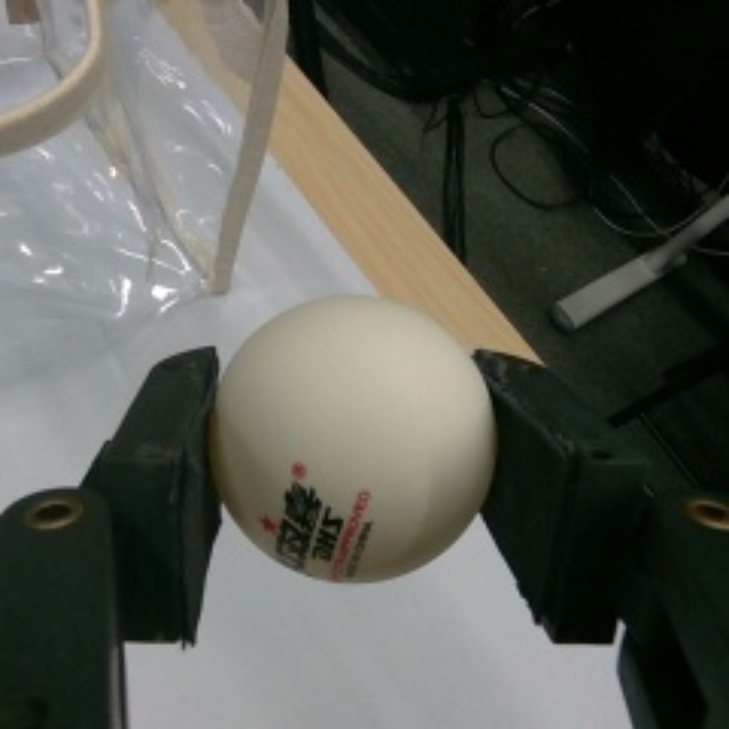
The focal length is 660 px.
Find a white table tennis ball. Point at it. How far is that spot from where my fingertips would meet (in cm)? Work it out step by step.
Where the fingertips would meet: at (342, 402), depth ≈ 11.2 cm
White table tennis ball: at (350, 417), depth ≈ 7.7 cm
Forward = object depth − fingertip depth = 7.7 − 11.2 = -3.5 cm
Right of the fingertips ≈ -0.2 cm
Down from the fingertips ≈ 0.0 cm
Total distance = √(forward² + right² + down²) = √((-3.5)² + (-0.2)² + 0.0²) = 3.5 cm
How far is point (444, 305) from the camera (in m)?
0.453
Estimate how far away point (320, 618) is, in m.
0.305
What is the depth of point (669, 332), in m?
1.473
